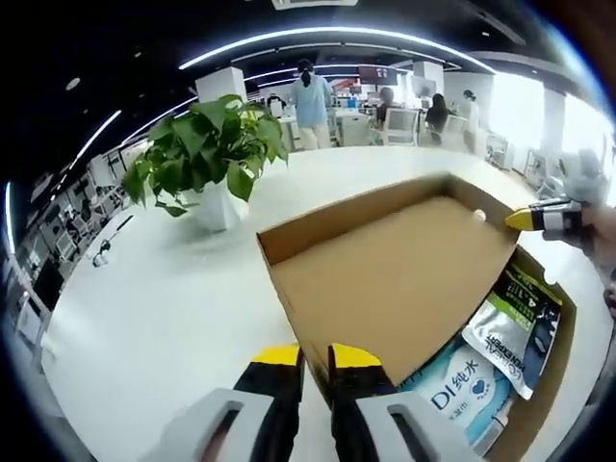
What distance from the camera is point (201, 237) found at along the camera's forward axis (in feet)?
1.40

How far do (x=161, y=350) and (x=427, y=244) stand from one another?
15.79 inches

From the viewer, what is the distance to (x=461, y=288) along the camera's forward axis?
0.16m

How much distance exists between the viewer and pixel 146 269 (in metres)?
0.36

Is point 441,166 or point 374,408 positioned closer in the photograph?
point 374,408

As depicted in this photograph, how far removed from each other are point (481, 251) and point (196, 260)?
48.3 cm

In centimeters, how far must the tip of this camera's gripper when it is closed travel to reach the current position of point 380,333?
5.6

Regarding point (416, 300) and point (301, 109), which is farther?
point (301, 109)

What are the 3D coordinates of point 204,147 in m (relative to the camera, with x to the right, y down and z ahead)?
(-0.189, -0.173, 0.269)

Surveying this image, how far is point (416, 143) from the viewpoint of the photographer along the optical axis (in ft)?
6.97

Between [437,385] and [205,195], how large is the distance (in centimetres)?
46.2

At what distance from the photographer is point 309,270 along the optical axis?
195 mm

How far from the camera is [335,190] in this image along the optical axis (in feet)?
1.68

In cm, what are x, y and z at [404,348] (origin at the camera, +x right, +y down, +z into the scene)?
(6.5, 7.3, 12.8)

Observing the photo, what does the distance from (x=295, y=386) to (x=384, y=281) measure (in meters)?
0.13

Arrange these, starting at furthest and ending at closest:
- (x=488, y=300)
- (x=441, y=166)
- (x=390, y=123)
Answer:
(x=390, y=123), (x=441, y=166), (x=488, y=300)

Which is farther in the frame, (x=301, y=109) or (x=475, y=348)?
(x=301, y=109)

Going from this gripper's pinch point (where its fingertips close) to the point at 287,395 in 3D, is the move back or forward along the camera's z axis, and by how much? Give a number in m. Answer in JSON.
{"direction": "back", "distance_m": 0.063}

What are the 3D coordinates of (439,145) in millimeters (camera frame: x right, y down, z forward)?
(1612, -1391, 2062)

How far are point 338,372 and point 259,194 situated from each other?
1.795 feet

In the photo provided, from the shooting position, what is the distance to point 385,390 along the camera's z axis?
0.06 meters

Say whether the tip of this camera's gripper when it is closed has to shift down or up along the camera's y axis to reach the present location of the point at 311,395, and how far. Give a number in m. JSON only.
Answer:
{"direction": "down", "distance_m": 0.105}

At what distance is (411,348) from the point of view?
12.7cm

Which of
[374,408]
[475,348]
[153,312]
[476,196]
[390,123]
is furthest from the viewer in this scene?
[390,123]

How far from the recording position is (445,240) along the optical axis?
203 mm

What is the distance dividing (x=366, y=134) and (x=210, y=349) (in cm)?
294.9

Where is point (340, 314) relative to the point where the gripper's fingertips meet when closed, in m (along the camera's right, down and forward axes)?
(0.021, 0.002, 0.036)
